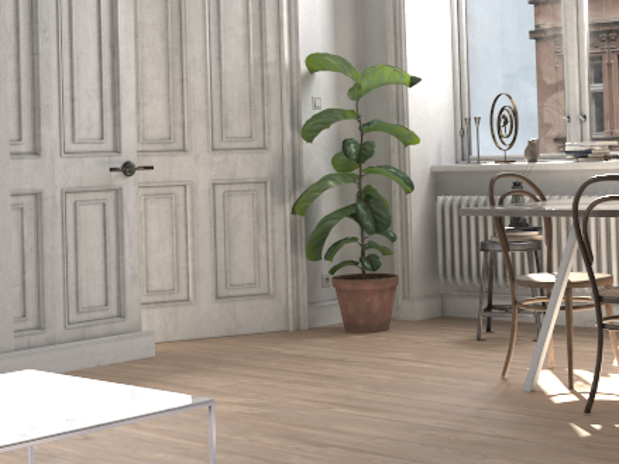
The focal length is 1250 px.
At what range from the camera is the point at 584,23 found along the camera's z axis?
728 centimetres

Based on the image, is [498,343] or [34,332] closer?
[34,332]

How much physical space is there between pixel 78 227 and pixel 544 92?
2960 mm

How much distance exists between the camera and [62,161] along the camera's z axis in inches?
247

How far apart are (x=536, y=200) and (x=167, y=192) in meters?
2.29

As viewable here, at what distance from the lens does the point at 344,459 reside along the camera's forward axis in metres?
4.29

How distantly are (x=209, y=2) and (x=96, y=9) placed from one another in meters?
0.93

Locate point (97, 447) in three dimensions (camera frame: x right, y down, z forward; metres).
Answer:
(-0.76, 0.77, 4.61)

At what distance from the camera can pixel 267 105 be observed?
733 cm

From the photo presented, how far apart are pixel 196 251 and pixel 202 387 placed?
160 cm

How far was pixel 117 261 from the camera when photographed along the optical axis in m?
6.57

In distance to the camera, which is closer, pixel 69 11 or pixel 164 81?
pixel 69 11

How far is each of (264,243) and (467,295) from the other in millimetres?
1330

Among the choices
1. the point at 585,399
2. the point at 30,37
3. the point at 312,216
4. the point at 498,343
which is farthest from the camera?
the point at 312,216

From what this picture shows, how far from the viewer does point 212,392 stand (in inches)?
220

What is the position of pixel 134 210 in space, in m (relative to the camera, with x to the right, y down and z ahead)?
(-0.92, -0.11, 6.62)

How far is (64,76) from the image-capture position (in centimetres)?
630

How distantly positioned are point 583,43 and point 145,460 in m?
4.10

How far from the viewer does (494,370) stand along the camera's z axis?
5.88m

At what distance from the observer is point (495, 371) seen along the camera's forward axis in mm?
5840

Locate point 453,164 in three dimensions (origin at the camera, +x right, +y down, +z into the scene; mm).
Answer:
(917, -432, 7944)

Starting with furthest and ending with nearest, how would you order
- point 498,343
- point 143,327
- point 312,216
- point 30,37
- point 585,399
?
1. point 312,216
2. point 143,327
3. point 498,343
4. point 30,37
5. point 585,399

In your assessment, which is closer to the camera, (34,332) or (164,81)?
(34,332)
